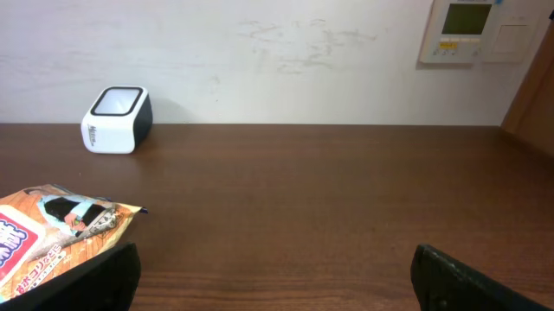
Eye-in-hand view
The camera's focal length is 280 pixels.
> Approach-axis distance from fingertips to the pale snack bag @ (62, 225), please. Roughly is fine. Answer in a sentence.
The forward distance from the fingertips along the gripper's axis to the pale snack bag @ (62, 225) is 5 in.
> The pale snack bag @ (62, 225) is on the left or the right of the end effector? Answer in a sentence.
Horizontally, the pale snack bag @ (62, 225) is offset from the gripper to the left.
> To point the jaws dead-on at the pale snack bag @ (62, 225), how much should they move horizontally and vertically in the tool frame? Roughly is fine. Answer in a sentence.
To center the pale snack bag @ (62, 225) on the tool axis, the gripper moves 7 in to the left and 3 in down.
